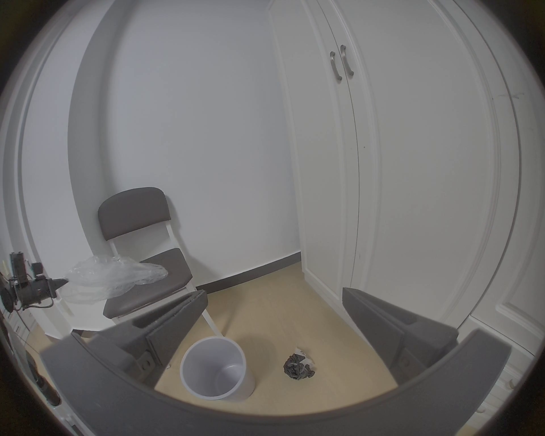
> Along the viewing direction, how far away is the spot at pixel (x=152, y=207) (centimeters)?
62.8 cm
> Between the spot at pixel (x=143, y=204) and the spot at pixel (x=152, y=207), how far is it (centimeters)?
5.2 cm
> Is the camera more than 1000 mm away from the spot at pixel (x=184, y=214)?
no
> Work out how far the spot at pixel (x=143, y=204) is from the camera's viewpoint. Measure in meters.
0.595 m
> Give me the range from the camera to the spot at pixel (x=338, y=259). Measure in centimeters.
56.4 cm
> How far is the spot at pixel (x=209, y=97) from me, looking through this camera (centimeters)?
64.9 cm
